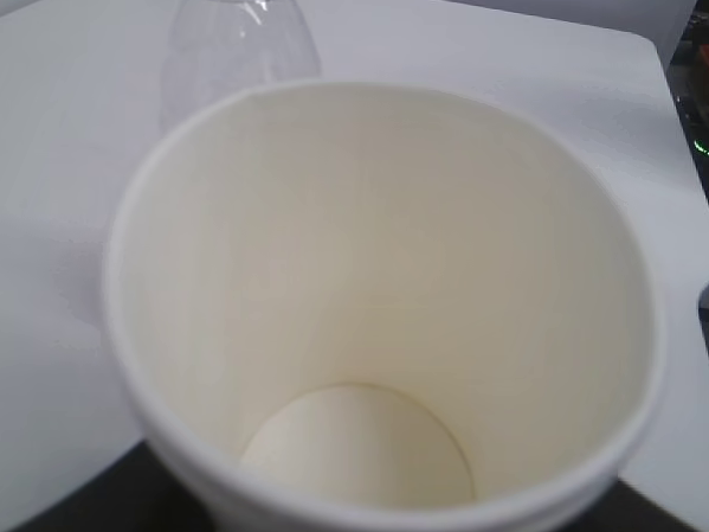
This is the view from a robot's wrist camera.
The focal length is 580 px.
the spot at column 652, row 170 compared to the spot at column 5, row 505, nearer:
The spot at column 5, row 505.
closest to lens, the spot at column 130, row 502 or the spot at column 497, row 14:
The spot at column 130, row 502.
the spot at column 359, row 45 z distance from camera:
52.3 centimetres.
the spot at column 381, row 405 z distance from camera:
15.9 centimetres.
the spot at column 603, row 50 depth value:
56.6 centimetres.
